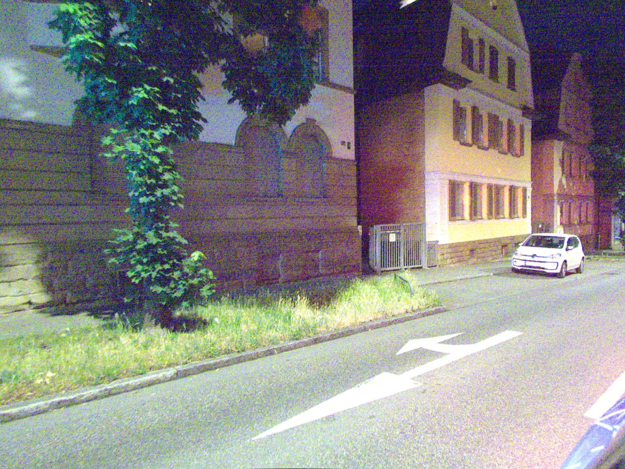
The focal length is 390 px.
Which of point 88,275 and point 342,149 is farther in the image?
point 342,149

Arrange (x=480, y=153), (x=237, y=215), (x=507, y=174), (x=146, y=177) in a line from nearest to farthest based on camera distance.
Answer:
(x=146, y=177) → (x=237, y=215) → (x=480, y=153) → (x=507, y=174)

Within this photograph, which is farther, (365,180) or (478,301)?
(365,180)

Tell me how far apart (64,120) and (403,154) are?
40.8ft

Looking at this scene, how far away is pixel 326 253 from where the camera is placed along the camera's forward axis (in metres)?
10.6

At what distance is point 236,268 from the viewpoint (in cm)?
872

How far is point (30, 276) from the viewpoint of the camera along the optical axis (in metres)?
6.09

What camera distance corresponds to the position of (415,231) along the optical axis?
15685mm

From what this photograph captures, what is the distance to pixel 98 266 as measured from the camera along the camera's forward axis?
6.77m

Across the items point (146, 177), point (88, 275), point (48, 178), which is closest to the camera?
point (146, 177)

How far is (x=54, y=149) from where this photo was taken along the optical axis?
6.32 m

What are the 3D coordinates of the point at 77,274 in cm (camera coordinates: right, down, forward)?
(-407, 67, 653)

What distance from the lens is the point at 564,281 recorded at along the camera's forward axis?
12410mm

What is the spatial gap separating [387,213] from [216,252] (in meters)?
9.93

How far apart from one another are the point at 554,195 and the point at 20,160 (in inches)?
1030

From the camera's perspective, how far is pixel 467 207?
1646cm

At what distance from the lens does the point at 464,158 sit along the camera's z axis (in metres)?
16.0

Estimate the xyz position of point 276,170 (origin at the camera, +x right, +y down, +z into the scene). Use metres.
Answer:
(-0.91, -1.54, 9.72)

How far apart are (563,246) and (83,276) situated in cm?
1468

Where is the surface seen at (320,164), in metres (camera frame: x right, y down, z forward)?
(0.21, -1.87, 10.73)

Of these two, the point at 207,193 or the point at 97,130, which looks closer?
the point at 97,130

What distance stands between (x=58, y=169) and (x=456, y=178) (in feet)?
44.2

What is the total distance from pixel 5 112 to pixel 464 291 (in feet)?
32.9
